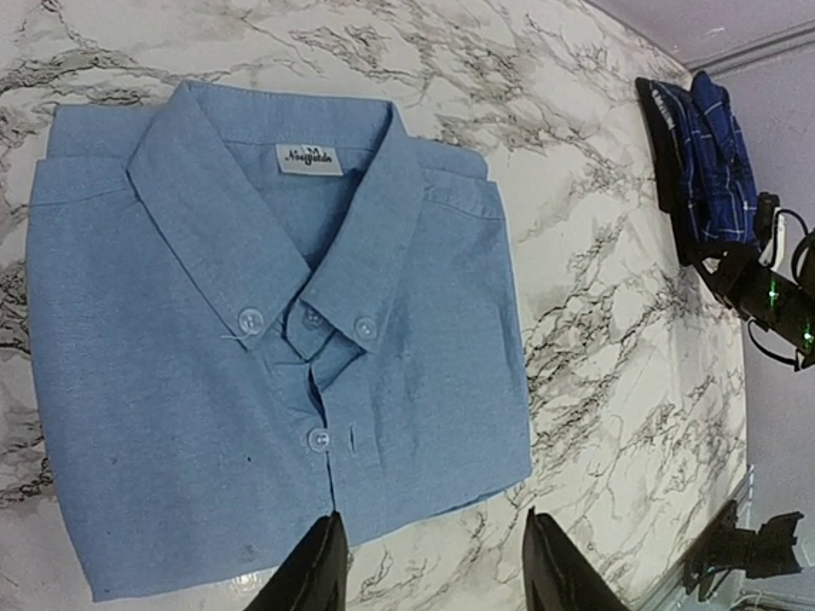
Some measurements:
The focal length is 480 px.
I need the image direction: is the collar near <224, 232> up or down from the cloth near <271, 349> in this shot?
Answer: up
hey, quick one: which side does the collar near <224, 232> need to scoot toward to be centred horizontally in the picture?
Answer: right
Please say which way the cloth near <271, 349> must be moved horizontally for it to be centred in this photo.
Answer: right
